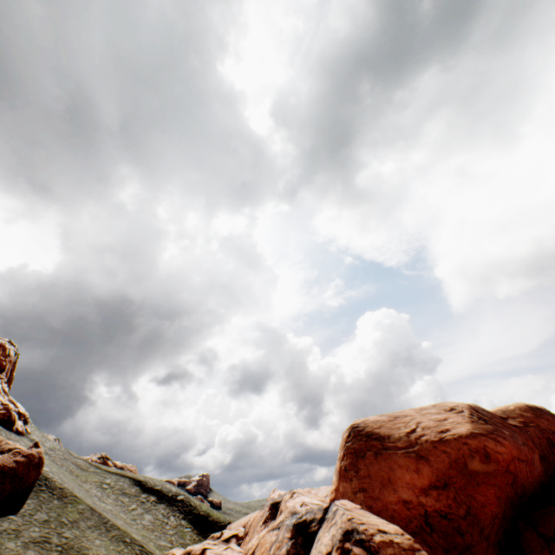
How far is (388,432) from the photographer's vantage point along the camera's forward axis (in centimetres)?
1781

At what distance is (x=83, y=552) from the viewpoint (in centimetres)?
2261

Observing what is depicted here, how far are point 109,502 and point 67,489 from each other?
50.6ft

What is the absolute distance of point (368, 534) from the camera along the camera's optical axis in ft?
41.9

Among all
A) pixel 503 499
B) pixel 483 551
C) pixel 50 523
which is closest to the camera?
pixel 483 551

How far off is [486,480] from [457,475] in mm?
1516

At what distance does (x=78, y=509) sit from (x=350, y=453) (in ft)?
94.4

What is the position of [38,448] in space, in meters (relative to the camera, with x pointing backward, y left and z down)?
(-30.86, 26.57, 19.05)

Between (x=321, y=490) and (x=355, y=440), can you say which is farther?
(x=321, y=490)

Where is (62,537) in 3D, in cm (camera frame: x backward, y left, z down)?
(-2338, 1808, 2188)

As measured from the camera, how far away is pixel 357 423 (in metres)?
19.5

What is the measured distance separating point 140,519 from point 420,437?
45.5 m

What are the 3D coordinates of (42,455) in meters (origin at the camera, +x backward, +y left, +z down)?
(-29.33, 24.88, 18.83)

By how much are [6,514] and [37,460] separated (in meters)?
5.53

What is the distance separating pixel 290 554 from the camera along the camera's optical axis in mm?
13758

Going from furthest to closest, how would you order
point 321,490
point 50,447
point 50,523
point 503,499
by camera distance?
point 50,447, point 321,490, point 50,523, point 503,499

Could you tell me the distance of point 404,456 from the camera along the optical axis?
52.6 ft

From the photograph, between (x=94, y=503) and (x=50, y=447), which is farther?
(x=50, y=447)

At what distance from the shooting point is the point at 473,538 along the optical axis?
14.0 metres

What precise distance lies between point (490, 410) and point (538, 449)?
18.5ft

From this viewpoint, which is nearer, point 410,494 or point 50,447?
point 410,494

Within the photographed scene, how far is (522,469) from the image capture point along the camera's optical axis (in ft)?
53.0

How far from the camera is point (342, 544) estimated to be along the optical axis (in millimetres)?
12688
